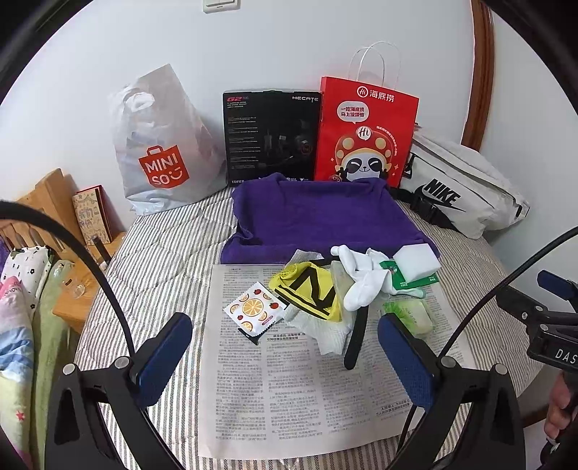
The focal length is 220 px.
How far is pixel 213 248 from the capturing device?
14.74 inches

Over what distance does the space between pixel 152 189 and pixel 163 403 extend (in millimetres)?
406

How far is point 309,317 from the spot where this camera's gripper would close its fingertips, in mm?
162

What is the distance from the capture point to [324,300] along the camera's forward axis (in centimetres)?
28.0

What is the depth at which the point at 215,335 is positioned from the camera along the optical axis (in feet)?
0.84

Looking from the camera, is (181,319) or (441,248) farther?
(441,248)

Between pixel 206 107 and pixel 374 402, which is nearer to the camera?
pixel 374 402

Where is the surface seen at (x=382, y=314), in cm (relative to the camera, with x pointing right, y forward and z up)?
(13.6, 28.1, -8.9)

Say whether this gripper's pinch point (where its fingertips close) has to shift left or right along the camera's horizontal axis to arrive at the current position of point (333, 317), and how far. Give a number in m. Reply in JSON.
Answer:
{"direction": "right", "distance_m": 0.059}

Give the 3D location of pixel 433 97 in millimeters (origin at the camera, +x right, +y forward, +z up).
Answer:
(447, 436, 463)

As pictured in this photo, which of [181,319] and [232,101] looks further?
[232,101]

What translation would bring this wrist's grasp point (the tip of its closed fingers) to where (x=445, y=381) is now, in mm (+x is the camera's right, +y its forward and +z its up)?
(57, -77, -12)

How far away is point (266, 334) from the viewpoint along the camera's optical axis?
0.863 ft

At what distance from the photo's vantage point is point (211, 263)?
0.35 meters

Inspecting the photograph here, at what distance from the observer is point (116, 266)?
1.095ft

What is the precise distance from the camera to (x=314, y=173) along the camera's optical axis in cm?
51.0

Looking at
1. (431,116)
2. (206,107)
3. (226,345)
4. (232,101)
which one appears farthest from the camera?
(431,116)

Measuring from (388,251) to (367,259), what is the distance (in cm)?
6.8

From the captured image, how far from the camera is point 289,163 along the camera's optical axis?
49.2 cm

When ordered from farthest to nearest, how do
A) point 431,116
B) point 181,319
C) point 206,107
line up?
point 431,116
point 206,107
point 181,319

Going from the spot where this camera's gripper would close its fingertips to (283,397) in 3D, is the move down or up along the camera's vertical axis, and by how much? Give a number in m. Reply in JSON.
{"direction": "down", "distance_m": 0.124}

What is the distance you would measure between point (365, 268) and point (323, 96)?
358 millimetres

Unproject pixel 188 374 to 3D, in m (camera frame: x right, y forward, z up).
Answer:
(-0.115, 0.214, -0.145)

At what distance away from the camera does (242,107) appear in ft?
1.27

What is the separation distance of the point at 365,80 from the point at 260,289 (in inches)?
21.43

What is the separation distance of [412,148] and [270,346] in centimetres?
54.1

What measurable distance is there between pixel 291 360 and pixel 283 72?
1.865 ft
